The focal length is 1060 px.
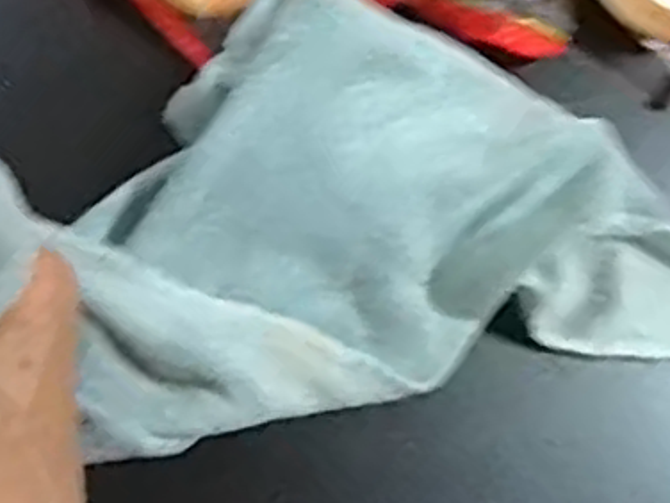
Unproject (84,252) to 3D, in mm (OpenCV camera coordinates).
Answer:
(-72, 0, 299)

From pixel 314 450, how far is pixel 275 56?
78.9 cm

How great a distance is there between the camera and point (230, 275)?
0.328 m

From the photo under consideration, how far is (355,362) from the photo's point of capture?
1.082ft

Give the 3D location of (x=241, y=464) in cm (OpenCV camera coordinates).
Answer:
(-9.4, 20.7, 104.5)

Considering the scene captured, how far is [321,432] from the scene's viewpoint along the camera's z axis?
1064 mm

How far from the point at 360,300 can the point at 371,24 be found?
8.5cm

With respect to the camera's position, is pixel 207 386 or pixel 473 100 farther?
pixel 473 100

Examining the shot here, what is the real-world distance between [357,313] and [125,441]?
0.275 ft

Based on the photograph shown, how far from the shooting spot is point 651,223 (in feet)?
1.197

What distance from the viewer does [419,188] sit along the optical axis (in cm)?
33.0

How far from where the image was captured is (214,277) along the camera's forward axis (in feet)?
1.072

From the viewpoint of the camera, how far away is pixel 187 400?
31.1 centimetres

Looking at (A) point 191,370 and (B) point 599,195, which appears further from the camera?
(B) point 599,195

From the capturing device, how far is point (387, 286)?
1.105 ft

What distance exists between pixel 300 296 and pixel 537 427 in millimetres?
793

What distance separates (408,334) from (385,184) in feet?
0.162

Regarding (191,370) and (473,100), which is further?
(473,100)

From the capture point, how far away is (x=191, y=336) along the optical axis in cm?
30.8

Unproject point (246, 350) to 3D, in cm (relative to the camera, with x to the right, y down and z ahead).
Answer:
(-2.7, 2.9, 31.5)

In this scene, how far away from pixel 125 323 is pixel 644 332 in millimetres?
167
